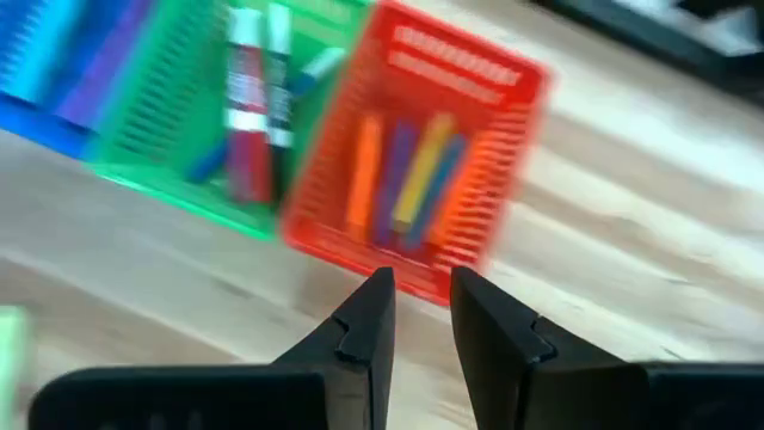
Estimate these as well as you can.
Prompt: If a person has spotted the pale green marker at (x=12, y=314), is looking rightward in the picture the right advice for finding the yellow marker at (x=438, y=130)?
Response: yes

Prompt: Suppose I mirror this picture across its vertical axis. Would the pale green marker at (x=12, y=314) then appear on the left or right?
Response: right

